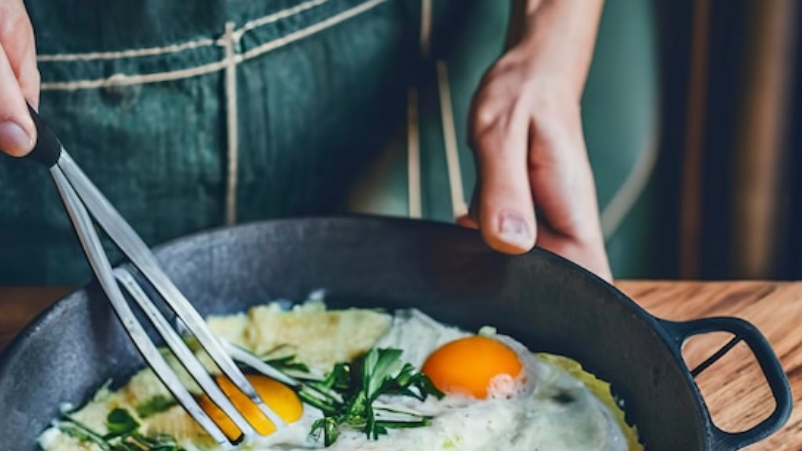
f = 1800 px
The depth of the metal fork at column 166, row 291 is 77 cm.
